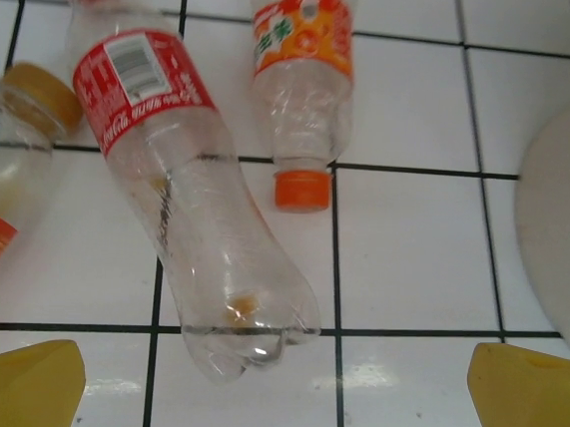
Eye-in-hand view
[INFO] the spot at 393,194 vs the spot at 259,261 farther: the spot at 393,194
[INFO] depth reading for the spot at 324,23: 20.5 centimeters
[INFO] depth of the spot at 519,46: 29.5 centimeters
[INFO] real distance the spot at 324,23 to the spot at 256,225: 11.2 centimeters
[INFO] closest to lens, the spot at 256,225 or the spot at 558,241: the spot at 256,225
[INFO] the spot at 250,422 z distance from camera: 20.0 centimeters
